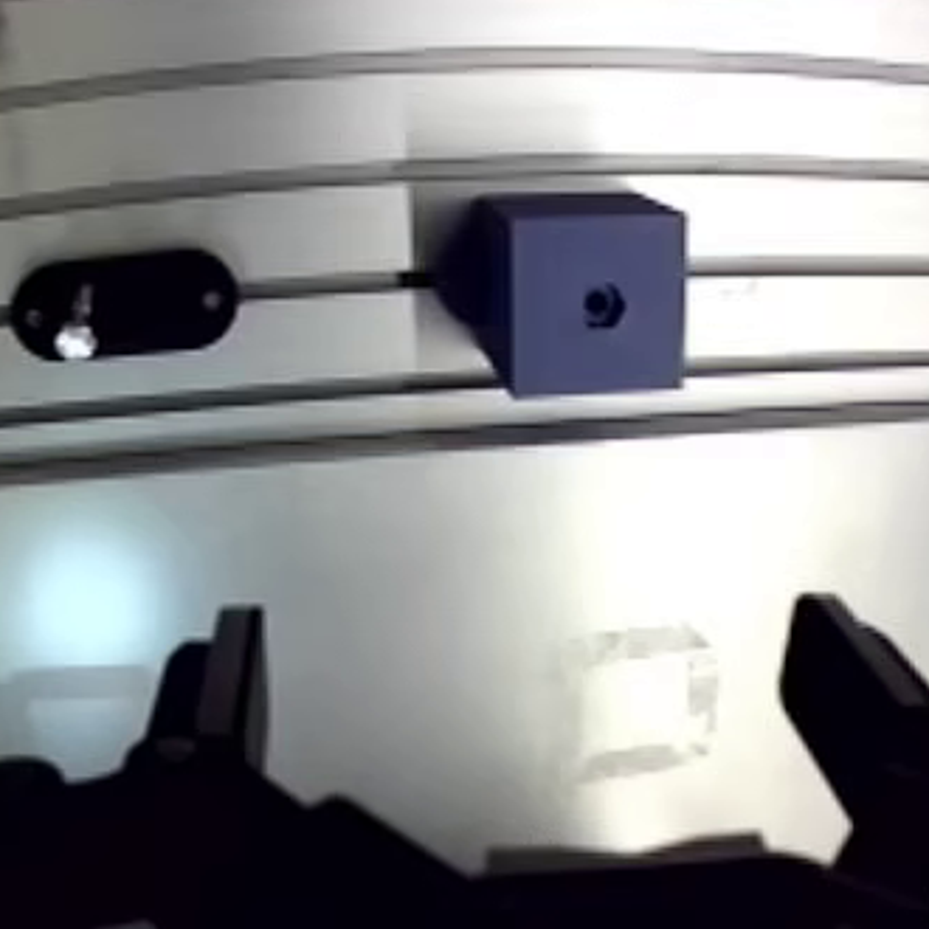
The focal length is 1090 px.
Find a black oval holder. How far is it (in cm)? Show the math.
Position in the image: (128, 305)
Opposite edges: (8, 313), (241, 294)
Size in the image = sqrt((241 - 8)**2 + (313 - 294)**2) = 234 px
True size ~ 10.7 cm
Distance from the camera = focal length * true size / size in the image = 1090 * 10.7 / 234 = 49.8 cm
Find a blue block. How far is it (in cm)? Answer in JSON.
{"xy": [575, 296], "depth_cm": 41.9}
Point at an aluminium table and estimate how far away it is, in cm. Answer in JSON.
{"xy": [364, 612], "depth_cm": 53.8}
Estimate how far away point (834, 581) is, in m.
0.547
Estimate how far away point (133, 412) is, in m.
0.505
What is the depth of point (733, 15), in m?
0.438
